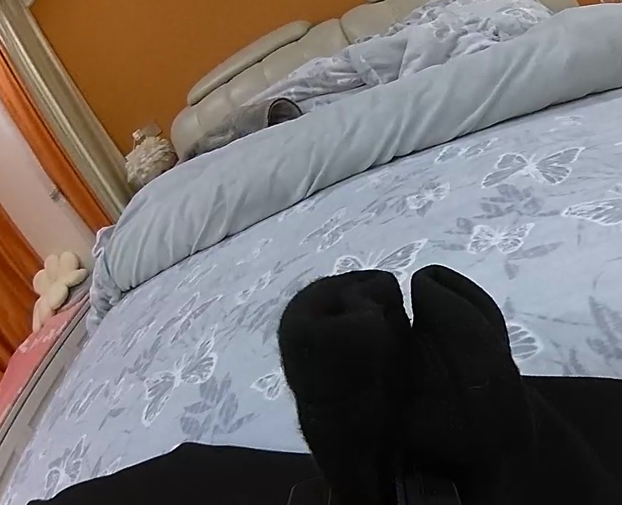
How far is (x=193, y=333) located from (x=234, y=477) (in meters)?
0.381

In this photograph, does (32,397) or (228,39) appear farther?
(228,39)

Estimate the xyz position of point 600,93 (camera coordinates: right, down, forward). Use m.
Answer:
(0.539, -0.349, 0.652)

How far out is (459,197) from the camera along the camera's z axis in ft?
1.798

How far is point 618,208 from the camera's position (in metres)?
0.352

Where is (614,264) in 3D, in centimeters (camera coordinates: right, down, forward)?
(25.6, -0.2, 29.5)

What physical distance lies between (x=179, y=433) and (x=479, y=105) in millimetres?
738

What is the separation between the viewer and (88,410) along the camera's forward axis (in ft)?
2.211

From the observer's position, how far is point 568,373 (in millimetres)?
240

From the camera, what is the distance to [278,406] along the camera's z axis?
385mm

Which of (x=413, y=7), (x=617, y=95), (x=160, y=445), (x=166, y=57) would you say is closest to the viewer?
(x=160, y=445)

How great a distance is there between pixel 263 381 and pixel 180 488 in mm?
149

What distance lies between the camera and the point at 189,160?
1316mm

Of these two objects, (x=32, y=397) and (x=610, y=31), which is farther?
(x=32, y=397)

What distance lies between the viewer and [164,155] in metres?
2.151

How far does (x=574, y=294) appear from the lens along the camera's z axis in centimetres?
29.7

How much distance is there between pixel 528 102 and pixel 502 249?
0.465 meters

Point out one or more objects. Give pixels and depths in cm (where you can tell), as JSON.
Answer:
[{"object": "padded headboard", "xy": [260, 62], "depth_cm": 176.6}, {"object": "folded grey duvet", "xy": [404, 129], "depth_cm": 80.8}, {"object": "pants", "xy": [389, 360]}]
